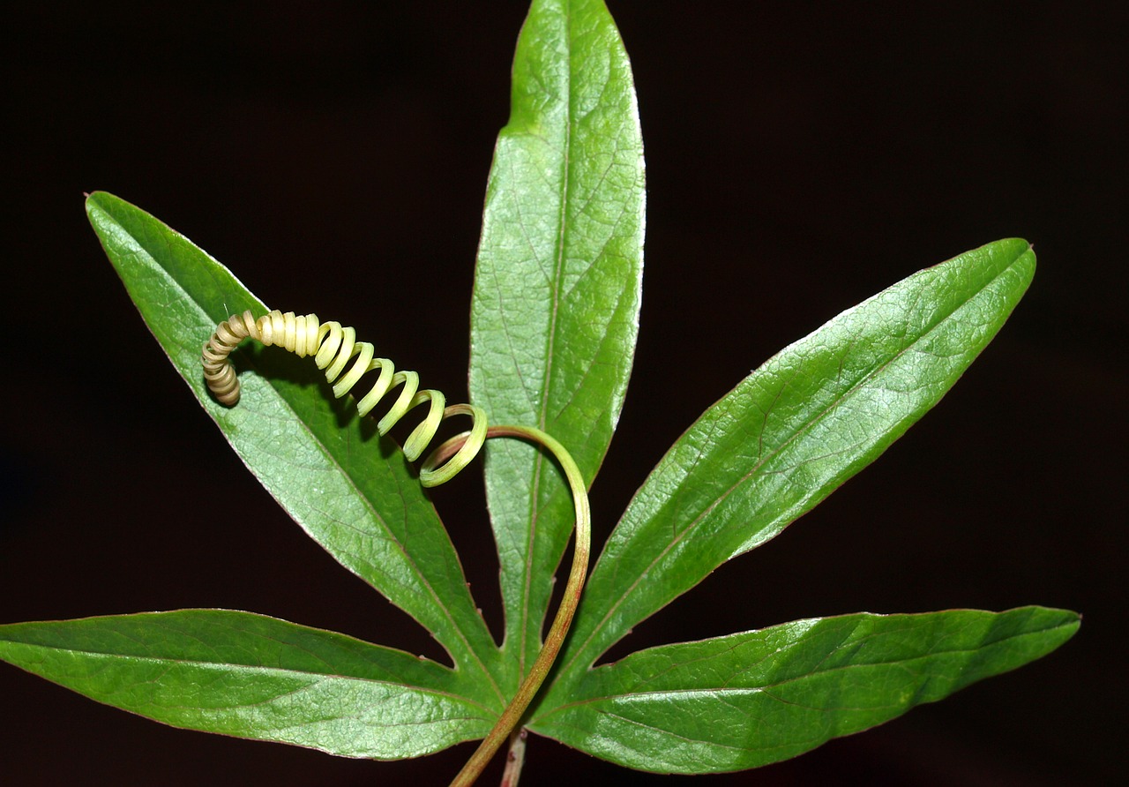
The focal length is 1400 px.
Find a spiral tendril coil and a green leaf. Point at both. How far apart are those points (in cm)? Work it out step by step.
Spiral tendril coil: at (343, 380), depth ≈ 12.9 cm
Green leaf: at (788, 683), depth ≈ 13.5 cm
Offset across the image ≈ 5.1 cm
Depth offset = 13.5 - 12.9 = 0.6 cm
Distance = √(offset across the image² + depth offset²) = √(5.1² + 0.6²) = 5.1 cm
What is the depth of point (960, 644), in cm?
13.2
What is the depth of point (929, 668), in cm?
13.2
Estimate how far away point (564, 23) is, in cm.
14.3
